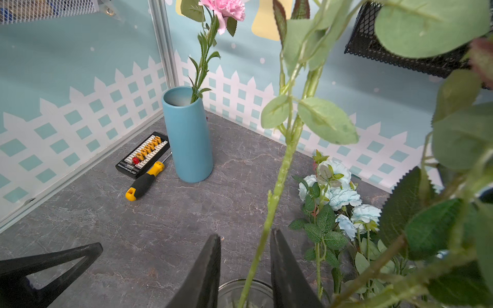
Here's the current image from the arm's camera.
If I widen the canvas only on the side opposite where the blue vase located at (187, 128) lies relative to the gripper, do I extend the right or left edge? Right.
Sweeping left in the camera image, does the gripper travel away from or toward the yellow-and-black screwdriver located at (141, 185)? Toward.
